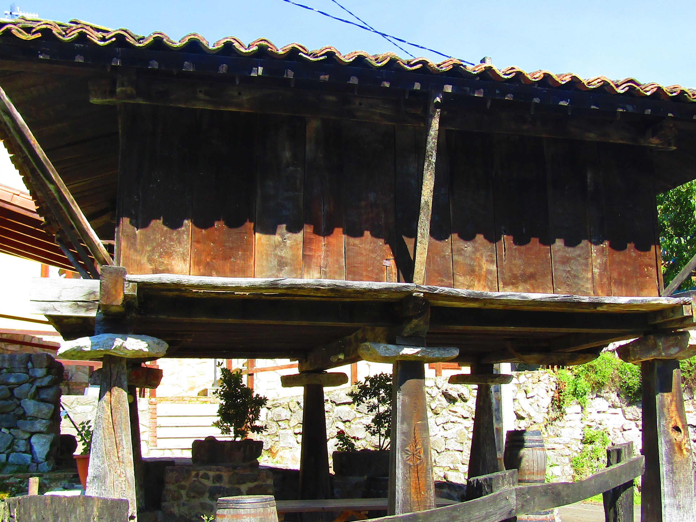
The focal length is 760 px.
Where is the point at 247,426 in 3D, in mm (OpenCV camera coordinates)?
(-1468, 2423, 10993)

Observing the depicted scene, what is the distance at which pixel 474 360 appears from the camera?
1006 centimetres

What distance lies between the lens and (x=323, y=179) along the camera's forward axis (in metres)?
6.38

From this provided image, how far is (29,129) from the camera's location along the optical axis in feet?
19.6

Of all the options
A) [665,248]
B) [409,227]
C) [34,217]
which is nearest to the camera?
[409,227]

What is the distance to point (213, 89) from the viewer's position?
238 inches

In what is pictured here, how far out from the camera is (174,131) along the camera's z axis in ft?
20.3

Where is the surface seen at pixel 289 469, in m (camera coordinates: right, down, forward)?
(-0.83, 2.99, 10.76)

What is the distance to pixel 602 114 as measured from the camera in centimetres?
678

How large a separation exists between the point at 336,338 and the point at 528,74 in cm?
344

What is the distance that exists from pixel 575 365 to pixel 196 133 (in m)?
6.89

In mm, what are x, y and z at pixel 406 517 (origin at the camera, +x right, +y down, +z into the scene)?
(205, 899, 2607)

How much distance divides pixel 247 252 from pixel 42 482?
540 cm

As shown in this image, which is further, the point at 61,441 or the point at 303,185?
the point at 61,441

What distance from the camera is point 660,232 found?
16991mm

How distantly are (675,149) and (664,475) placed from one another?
10.0ft

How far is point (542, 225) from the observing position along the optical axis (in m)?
6.86

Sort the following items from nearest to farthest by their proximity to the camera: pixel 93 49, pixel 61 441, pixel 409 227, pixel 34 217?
pixel 93 49 → pixel 409 227 → pixel 61 441 → pixel 34 217

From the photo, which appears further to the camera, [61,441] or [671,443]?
[61,441]

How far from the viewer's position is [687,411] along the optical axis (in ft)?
50.7

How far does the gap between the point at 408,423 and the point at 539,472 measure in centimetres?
234

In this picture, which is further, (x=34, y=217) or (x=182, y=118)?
(x=34, y=217)

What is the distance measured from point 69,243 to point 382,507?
4198 mm
